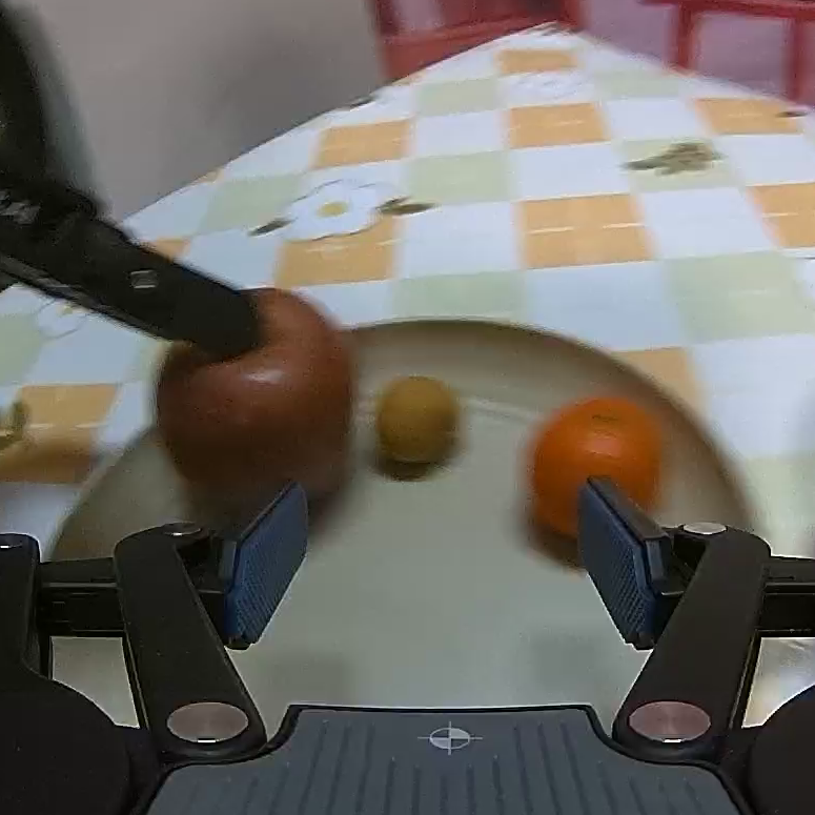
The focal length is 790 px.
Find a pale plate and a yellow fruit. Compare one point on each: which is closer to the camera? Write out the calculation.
Pale plate: pixel (426, 595), depth ~ 20.6 cm
Yellow fruit: pixel (414, 410), depth ~ 23.4 cm
Compare the depths: 20.6 < 23.4
Answer: pale plate
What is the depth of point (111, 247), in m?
0.168
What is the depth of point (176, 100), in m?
1.179
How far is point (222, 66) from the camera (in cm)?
113.7
